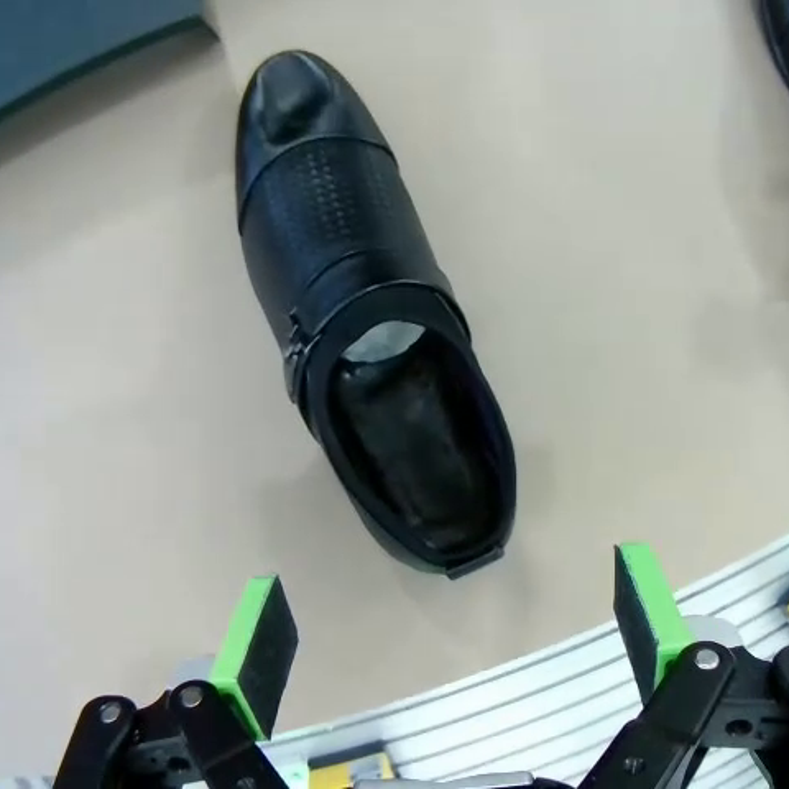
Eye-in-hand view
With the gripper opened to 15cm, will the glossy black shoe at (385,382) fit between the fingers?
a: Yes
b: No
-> a
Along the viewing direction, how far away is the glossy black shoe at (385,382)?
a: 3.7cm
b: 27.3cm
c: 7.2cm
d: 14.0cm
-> b
